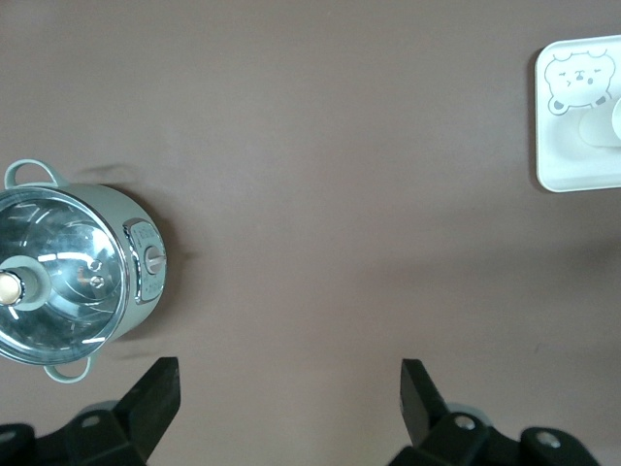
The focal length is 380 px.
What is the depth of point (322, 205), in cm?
60.1
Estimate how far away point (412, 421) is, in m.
0.129
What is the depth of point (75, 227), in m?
0.549
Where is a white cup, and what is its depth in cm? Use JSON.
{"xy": [600, 123], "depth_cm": 56.7}
